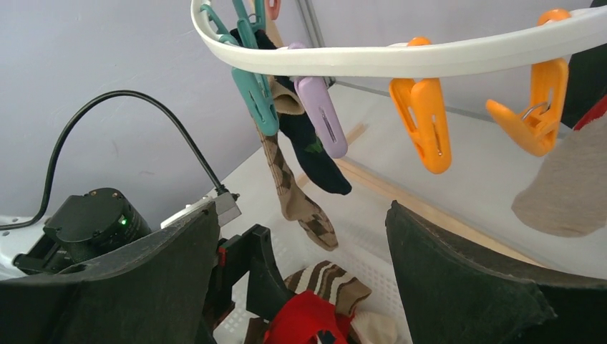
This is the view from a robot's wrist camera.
Ranked by vertical place in the image, with rank 1 nearest the top edge, which of the teal clip near (253, 100) or the argyle sock near (297, 197) has the higher-numbered rank? Answer in JSON.
=> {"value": "the argyle sock"}
Would the argyle sock near (297, 197) need a longer hook than the teal clip near (253, 100) to pull it in to the camera? Answer in JSON.
=> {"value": "yes"}
Cropping slivers off the image's lower edge, which object is lost sooner, the striped sock near (333, 282) or the argyle sock near (297, 197)? Answer in JSON.
=> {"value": "the striped sock"}
Is the sign of range_to(the teal clip near (253, 100)) minus range_to(the striped sock near (333, 282)) negative or positive? Answer in JSON.
=> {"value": "negative"}
If someone denied that the lilac clip near (322, 119) is farther from the camera than the striped sock near (333, 282), would they be wrong or right? Answer in JSON.
=> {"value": "right"}
